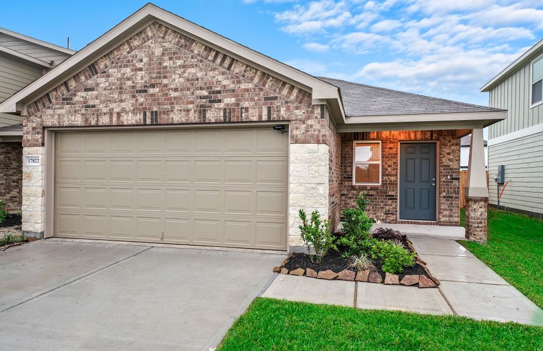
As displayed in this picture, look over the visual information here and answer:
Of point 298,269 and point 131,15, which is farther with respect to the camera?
point 131,15

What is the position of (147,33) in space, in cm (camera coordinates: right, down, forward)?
(-253, -291, 677)

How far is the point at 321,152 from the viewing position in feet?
19.8

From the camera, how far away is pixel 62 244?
688 cm

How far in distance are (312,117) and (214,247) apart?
322 centimetres

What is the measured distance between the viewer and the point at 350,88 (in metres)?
10.5

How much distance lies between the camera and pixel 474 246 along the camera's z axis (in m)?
6.98

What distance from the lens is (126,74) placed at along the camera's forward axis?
22.3ft

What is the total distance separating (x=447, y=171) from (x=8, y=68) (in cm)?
1443

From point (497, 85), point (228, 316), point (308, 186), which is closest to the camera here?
point (228, 316)

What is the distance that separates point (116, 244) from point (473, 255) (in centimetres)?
711

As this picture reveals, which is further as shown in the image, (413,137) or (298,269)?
(413,137)

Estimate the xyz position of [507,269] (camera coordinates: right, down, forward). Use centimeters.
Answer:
(385, 154, 541)

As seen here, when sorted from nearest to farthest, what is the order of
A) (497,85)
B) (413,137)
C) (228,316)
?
1. (228,316)
2. (413,137)
3. (497,85)

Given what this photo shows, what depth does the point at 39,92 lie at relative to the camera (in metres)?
7.17

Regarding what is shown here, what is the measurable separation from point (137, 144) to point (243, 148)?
92.6 inches

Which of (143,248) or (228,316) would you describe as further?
(143,248)

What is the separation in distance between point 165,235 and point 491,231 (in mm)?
8434

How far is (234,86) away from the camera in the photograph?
6.38 metres

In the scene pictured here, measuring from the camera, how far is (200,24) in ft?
20.9

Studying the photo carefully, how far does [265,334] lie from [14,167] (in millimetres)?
11861

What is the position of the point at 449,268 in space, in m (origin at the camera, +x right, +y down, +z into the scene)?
(2.93, 1.52, 5.45)

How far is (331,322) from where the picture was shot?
337 centimetres
